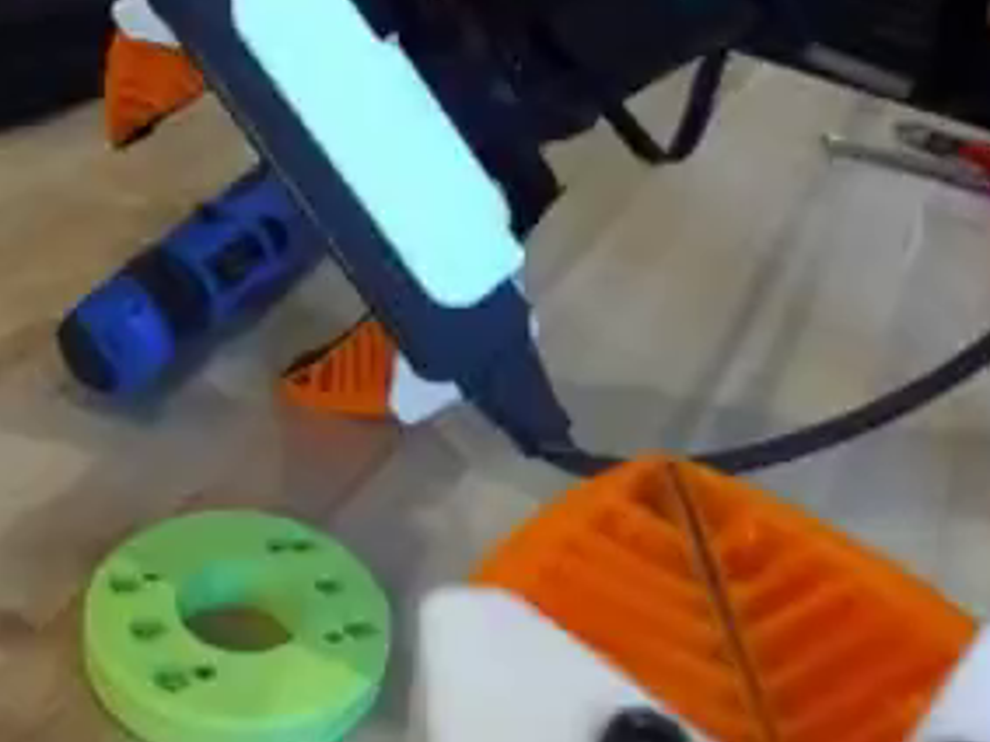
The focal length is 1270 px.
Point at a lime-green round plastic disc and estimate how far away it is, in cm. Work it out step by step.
Pixel: (225, 705)
Endpoints: (85, 638), (390, 638)
Size in the image = 390 - 85 = 305 px
True size ~ 8.6 cm
Distance from the camera = focal length * true size / size in the image = 1270 * 8.6 / 305 = 35.8 cm
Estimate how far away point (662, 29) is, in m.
0.361
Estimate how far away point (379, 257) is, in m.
0.292
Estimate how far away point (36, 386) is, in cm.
47.2
